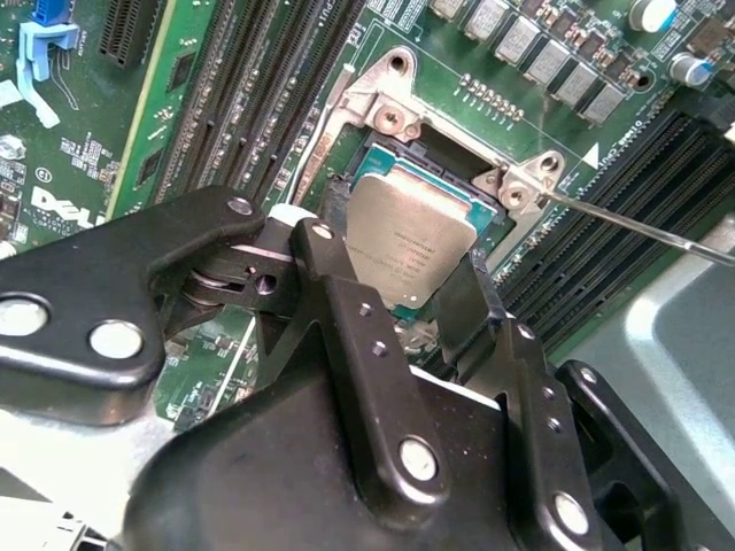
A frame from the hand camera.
Does the cpu at column 408, row 235 fall at a range of less than 7cm from the camera? (Y/N)

N.

Need depth of point column 507, row 71 from the camera. Use centimeters. Roughly is fine. Tell me briefly.

It's about 13cm away.

Distance of point column 447, row 294 from the lens, in centimeters? Roughly is fine. Tell me briefly.

Somewhere near 15cm.

Need depth of point column 706, row 534 from the camera. Use centimeters. Roughly is fine. Tell me briefly.

Its depth is about 8cm.

Between point column 434, row 514 and point column 648, row 138, how much farther out is the latter, in centimeters? Roughly is fine. Tell me briefly.

Close to 7cm.

In three-dimensional space, how far apart are the cpu at column 408, row 235 and point column 434, row 514, in centimeters? Roughly is fine. Tell me briefly.

Approximately 10cm.

how far away is point column 644, row 312 from the camera in this shot
Use centimeters. Roughly is fine. Tell me briefly.

Approximately 17cm.

